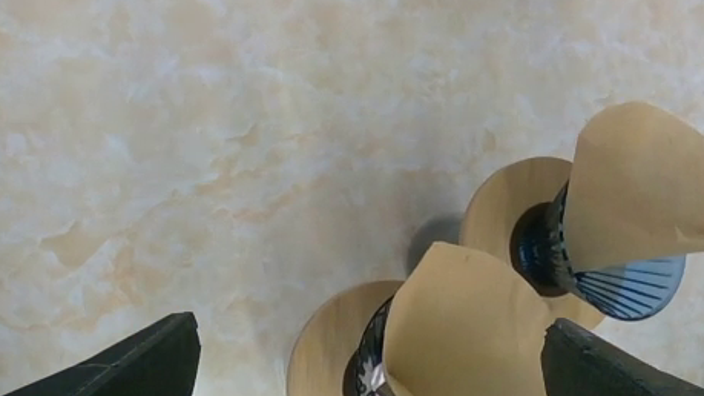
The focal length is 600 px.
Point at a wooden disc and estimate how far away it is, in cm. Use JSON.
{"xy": [529, 183], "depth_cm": 38.0}
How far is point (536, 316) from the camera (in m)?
0.28
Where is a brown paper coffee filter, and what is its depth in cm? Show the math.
Pixel: (655, 194)
Opposite edges: (645, 103), (668, 255)
Span in the image = √((668 - 645)² + (255 - 103)²) = 154 px
True span ≈ 7.9 cm
Depth = focal length × true span / span in the image = 600 × 7.9 / 154 = 30.8 cm
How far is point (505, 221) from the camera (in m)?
0.37
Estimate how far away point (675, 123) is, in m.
0.30
